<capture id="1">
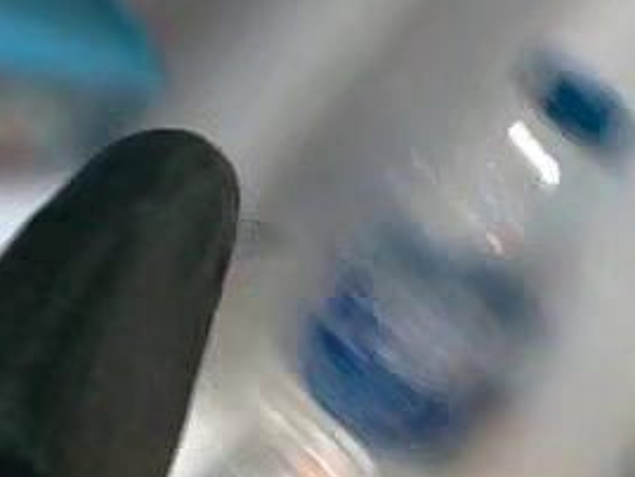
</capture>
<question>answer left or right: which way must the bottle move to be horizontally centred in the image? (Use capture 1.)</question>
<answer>Left</answer>
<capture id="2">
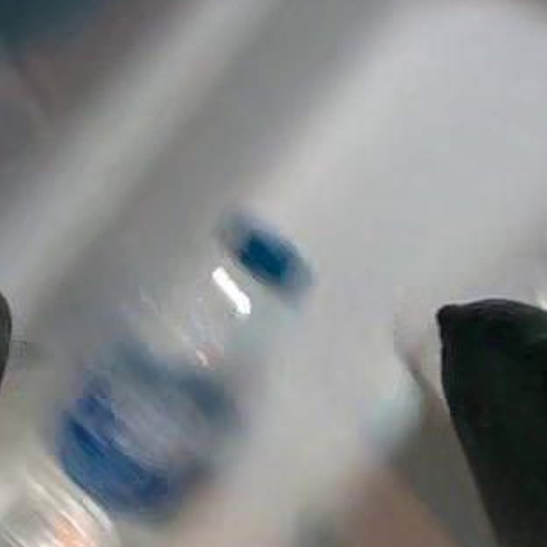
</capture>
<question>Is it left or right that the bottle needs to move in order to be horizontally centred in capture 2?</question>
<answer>Right</answer>
